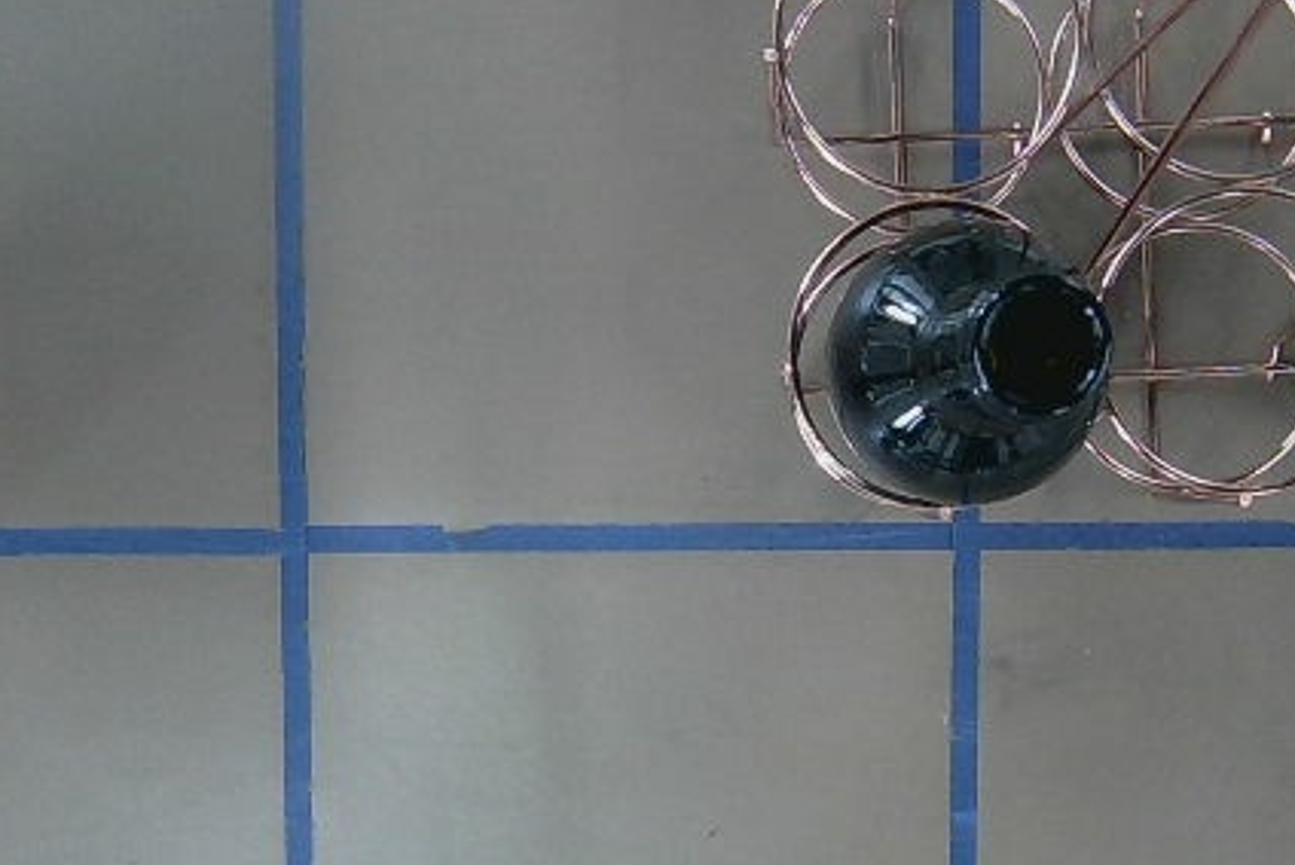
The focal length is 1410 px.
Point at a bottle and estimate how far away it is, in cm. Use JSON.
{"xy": [969, 343], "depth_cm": 26.1}
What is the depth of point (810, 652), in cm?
51.4
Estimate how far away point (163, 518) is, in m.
0.51
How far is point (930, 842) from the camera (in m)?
0.52
